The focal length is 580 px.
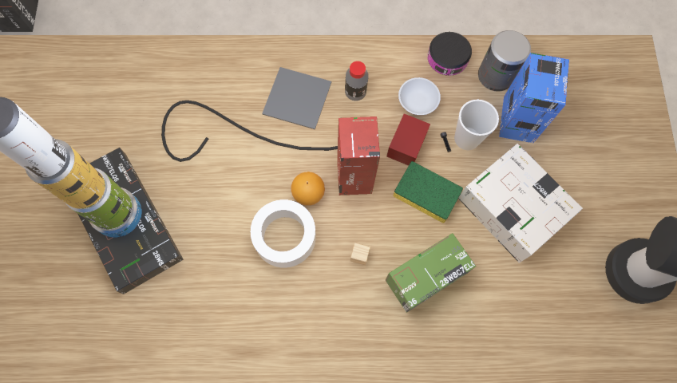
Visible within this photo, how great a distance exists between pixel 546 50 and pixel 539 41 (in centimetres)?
2.4

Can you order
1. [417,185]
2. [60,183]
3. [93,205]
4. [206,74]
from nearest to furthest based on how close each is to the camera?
[60,183] < [93,205] < [417,185] < [206,74]

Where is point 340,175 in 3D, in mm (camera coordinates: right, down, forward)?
(3, -28, 981)

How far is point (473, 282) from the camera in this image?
103.8cm

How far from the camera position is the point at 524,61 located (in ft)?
3.384

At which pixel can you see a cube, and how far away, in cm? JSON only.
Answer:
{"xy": [360, 254], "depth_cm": 102.2}

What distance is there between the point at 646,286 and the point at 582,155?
271 mm

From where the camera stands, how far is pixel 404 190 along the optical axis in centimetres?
106.0

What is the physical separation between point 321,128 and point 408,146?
0.178 meters

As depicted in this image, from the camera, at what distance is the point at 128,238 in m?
1.018

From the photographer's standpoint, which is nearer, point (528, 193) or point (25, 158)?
point (25, 158)

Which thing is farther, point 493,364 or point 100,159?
point 100,159

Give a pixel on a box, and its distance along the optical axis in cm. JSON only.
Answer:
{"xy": [519, 203], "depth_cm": 101.3}

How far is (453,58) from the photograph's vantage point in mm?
1143

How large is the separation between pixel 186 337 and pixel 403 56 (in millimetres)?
687

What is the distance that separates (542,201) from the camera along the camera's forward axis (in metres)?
1.015

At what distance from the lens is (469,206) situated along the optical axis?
1065 millimetres

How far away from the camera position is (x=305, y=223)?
1019 mm

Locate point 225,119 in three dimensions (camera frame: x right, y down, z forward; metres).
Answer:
(-0.220, -0.141, 1.127)
